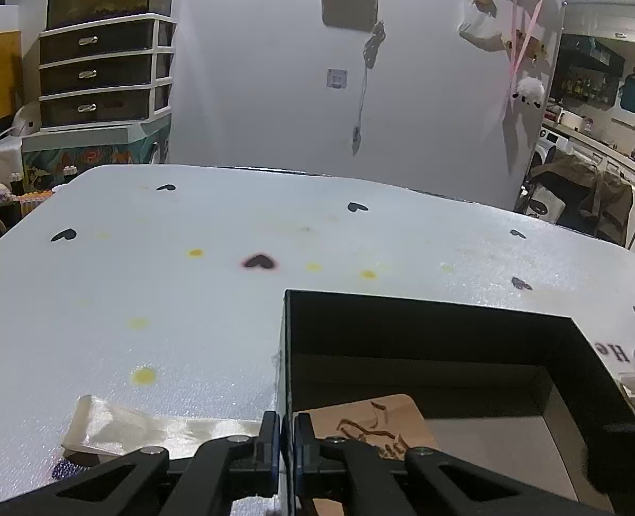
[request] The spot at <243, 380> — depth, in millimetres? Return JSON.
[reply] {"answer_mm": 223}
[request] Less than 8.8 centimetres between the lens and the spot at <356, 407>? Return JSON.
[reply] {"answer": false}
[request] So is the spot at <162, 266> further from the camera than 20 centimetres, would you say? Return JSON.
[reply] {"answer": true}
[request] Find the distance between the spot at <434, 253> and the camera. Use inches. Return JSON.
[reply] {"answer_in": 16.5}
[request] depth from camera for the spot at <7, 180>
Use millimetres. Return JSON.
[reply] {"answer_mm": 756}
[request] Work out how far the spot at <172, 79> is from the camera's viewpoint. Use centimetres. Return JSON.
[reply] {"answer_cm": 98.3}
